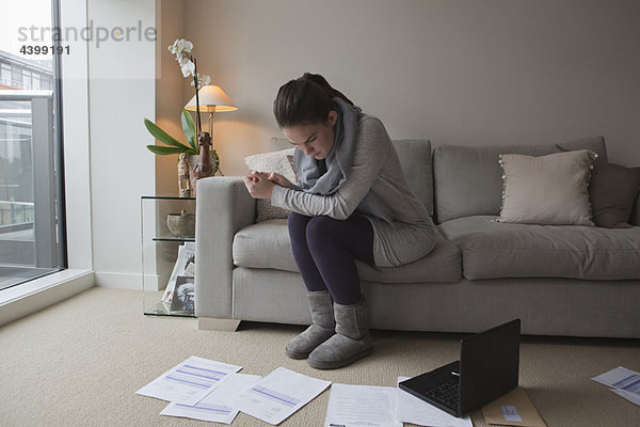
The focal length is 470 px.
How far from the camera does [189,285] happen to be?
2.04m

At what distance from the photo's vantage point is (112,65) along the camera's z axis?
243 centimetres

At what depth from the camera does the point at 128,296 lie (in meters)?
2.34

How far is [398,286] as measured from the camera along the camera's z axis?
171 centimetres

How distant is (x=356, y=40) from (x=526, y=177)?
4.07ft

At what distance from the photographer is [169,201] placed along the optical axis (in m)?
2.04

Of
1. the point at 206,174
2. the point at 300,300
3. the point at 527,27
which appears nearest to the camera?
the point at 300,300

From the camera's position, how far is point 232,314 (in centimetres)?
181

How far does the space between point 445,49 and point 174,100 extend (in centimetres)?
158

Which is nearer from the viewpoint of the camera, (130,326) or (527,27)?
(130,326)

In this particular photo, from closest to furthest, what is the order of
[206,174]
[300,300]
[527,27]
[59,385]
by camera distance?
[59,385]
[300,300]
[206,174]
[527,27]

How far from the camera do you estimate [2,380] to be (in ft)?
4.54

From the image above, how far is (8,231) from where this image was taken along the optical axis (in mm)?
2195

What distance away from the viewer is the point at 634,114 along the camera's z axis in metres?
2.55

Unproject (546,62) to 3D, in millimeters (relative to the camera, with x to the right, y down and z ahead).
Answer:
(1252, -834, 2572)

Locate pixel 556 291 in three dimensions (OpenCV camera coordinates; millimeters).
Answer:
(846, 281, 1668)

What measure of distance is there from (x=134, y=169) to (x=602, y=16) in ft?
8.69

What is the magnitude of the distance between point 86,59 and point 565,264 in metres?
2.42

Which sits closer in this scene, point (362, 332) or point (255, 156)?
point (362, 332)

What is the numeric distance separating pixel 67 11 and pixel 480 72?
223 centimetres

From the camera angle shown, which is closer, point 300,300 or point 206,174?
point 300,300

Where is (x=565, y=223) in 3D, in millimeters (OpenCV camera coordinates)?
(1042, 43, 1975)

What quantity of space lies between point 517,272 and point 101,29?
232 centimetres
